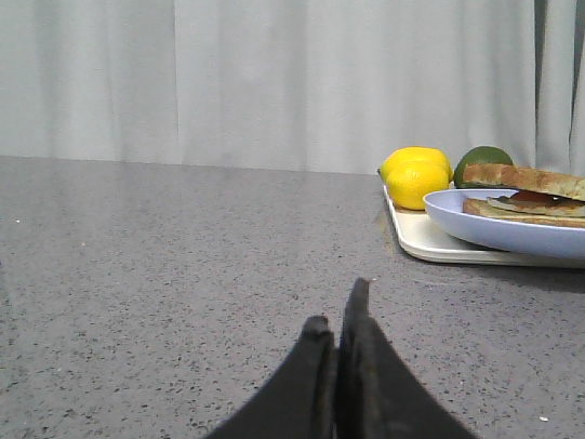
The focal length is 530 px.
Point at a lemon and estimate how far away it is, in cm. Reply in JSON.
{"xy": [412, 180], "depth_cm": 58.1}
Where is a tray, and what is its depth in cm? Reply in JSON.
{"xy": [419, 234], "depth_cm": 52.8}
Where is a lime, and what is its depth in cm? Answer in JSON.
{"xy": [479, 155], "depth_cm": 63.9}
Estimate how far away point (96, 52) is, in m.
0.718
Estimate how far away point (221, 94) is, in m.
0.743
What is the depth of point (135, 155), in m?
0.770
